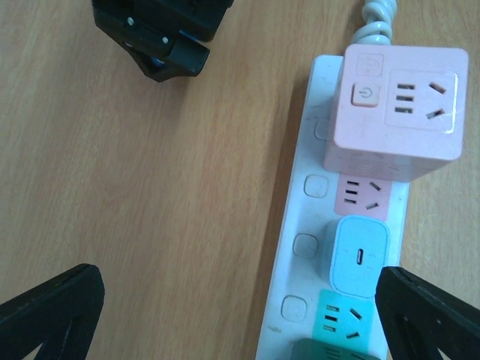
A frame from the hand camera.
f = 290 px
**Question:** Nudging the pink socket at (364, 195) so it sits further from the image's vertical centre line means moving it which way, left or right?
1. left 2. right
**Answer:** 2.

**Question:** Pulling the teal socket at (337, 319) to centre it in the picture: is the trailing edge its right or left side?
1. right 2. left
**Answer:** 1.

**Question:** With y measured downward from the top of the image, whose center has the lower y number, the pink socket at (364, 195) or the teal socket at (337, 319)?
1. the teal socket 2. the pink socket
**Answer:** 2.

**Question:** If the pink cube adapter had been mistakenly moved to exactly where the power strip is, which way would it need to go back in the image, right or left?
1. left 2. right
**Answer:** 2.

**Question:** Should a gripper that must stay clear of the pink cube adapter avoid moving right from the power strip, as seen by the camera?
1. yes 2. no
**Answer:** 1.

